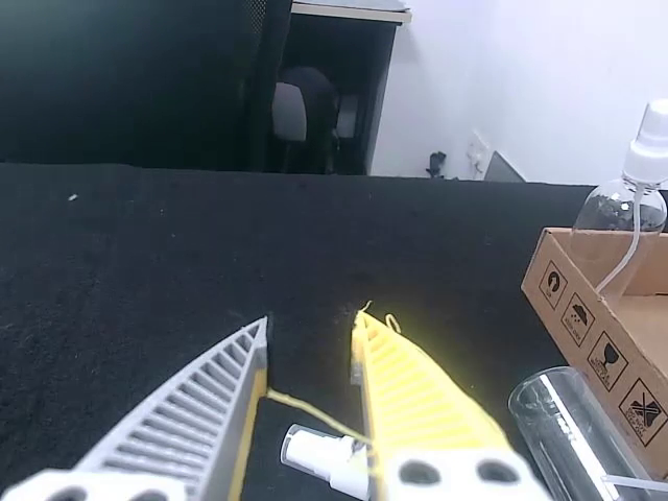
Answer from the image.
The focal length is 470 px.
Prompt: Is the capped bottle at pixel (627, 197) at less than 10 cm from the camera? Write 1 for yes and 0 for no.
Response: 0

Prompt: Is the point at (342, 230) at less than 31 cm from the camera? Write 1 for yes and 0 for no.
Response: 0

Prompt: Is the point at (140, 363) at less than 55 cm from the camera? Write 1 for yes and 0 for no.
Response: 1

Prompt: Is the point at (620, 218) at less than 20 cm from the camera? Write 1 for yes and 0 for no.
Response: 0

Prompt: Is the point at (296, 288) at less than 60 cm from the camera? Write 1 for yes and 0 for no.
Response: 1

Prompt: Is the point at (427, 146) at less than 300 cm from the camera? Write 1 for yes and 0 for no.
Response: 1

